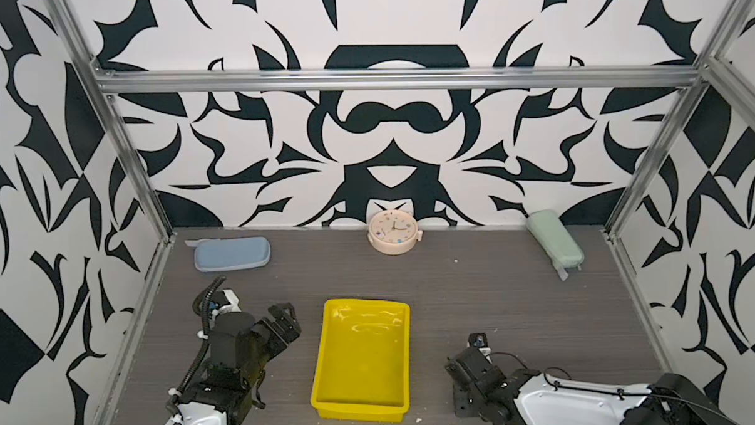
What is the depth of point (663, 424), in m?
0.472
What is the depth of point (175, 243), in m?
1.223
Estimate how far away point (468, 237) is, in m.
1.235
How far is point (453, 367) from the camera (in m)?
0.758
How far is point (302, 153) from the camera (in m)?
1.111
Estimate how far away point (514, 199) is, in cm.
122.0
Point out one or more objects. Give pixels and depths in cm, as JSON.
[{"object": "yellow plastic bin", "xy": [360, 366], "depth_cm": 97.8}, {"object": "blue-grey zipper pouch", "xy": [210, 254], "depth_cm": 115.2}, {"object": "beige round alarm clock", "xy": [392, 232], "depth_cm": 119.9}]
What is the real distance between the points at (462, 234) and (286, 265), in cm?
46.4
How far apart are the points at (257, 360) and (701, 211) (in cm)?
91.9
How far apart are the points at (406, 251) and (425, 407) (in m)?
0.413
